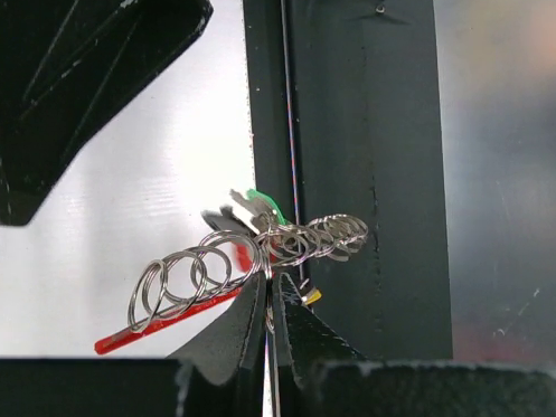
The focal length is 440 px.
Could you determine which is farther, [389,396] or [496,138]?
[496,138]

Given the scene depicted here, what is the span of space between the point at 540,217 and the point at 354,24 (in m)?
0.247

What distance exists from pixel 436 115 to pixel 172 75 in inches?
8.61

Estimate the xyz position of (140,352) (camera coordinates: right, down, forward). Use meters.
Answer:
(-0.098, 0.103, 0.307)

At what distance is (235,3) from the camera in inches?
13.11

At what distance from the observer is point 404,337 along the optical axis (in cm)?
36.2

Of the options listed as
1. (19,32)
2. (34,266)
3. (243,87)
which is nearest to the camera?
(19,32)

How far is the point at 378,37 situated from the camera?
364 millimetres

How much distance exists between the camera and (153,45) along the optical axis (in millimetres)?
121

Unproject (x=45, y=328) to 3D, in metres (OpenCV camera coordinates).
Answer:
(-0.156, 0.080, 0.288)

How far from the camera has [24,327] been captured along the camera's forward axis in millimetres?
284

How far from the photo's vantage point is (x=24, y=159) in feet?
0.353

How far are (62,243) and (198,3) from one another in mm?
230

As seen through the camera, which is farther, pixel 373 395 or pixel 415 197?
pixel 415 197

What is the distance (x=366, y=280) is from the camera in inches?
13.94

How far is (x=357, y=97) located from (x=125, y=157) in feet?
0.605

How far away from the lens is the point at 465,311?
1.251 feet

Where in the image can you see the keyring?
[308,238]
